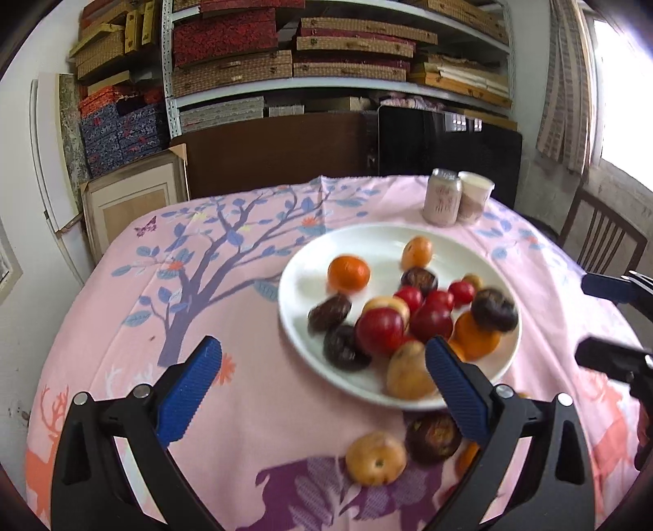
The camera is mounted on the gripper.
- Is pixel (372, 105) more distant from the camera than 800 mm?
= yes
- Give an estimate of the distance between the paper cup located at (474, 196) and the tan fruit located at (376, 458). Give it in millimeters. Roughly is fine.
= 423
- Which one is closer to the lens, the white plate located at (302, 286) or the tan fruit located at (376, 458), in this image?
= tan fruit
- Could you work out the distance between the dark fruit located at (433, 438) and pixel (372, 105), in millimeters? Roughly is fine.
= 1340
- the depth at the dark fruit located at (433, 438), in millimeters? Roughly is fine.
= 134
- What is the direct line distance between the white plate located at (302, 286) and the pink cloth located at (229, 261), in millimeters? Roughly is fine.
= 133
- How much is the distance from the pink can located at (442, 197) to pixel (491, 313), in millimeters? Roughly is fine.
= 275
